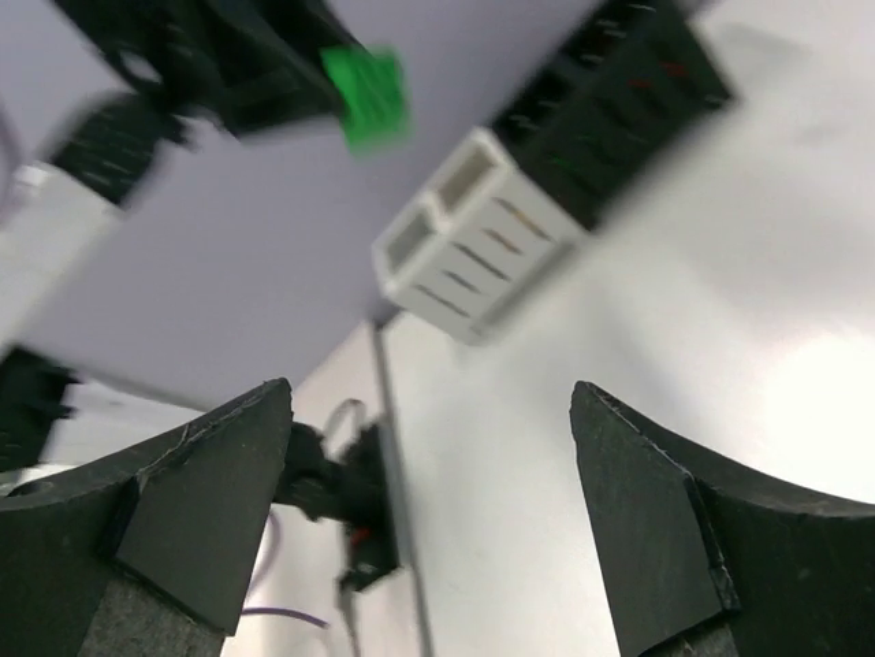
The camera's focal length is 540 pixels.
Left/right direction to push the white container seen at (465, 240) to the black container seen at (618, 107): right.
Along the image's vertical axis, the white container seen at (465, 240) is displaced from the green brick seen at (367, 93) in this direction: down.
the depth move for the white container seen at (465, 240) to reach the green brick seen at (367, 93), relative to the camera, is closer
The white container seen at (465, 240) is the target; the vertical direction the black container seen at (618, 107) needs to travel in the image is down.
To reach the black container seen at (618, 107), the green brick seen at (367, 93) would have to move horizontally in the image, toward the right.
the green brick seen at (367, 93) is the destination; in depth from the camera, the black container seen at (618, 107) goes closer
